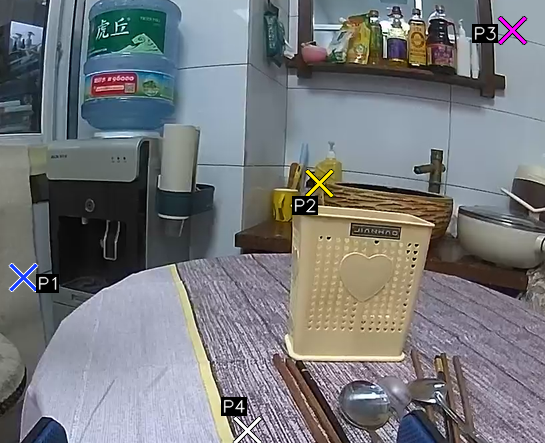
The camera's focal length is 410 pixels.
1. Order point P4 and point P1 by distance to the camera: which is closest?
point P4
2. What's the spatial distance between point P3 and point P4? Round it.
157 centimeters
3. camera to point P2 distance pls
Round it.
140 centimeters
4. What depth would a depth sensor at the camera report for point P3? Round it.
120 centimeters
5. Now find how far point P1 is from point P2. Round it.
98 centimeters
